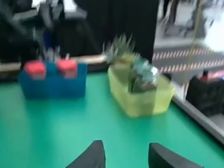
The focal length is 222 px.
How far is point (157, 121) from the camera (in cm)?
53.6
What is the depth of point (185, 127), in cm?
51.7
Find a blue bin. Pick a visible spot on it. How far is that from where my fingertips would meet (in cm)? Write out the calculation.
Where the fingertips would meet: at (128, 150), depth ≈ 10.9 cm
Blue bin: at (54, 85), depth ≈ 60.3 cm
Forward = object depth − fingertip depth = 60.3 − 10.9 = 49.4 cm
Right of the fingertips ≈ -15.4 cm
Down from the fingertips ≈ -9.2 cm
Distance = √(forward² + right² + down²) = √(49.4² + (-15.4)² + (-9.2)²) = 52.6 cm
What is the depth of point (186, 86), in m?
2.56
